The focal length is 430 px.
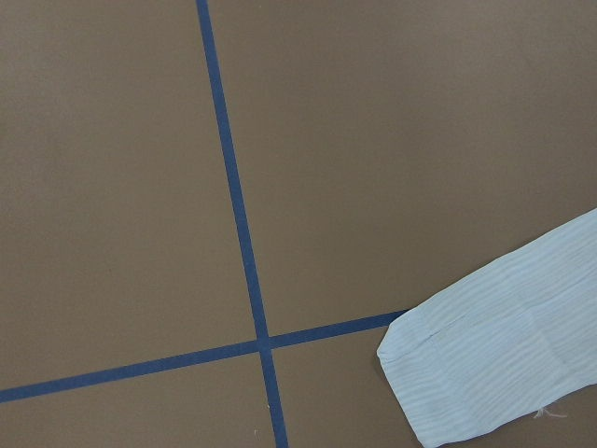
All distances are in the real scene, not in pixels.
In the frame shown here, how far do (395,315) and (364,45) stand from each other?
23.7 cm

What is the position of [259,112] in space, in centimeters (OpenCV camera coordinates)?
(-3.4, -9.9, 37.8)

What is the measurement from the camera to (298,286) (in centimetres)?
36.1

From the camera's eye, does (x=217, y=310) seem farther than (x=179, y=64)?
No

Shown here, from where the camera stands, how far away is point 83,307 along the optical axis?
0.36 m

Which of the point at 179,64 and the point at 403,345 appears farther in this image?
the point at 179,64

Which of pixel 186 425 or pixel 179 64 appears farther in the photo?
pixel 179 64

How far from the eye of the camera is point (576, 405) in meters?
0.35

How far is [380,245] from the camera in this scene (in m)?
0.37

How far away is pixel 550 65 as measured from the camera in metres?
0.39

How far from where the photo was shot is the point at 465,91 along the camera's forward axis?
382 millimetres

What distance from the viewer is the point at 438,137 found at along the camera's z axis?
378 mm

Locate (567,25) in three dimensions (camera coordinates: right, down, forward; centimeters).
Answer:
(24.4, -18.2, 39.1)

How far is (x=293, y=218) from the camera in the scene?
36.8 centimetres

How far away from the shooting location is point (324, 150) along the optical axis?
375 mm

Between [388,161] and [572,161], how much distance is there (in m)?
0.16

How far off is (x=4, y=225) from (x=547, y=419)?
478 millimetres

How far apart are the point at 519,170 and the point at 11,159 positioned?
0.44m

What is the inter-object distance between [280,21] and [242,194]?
0.527 feet

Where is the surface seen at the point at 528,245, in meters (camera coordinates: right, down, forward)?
(0.194, 0.016, 0.367)

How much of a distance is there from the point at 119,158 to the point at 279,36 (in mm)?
175
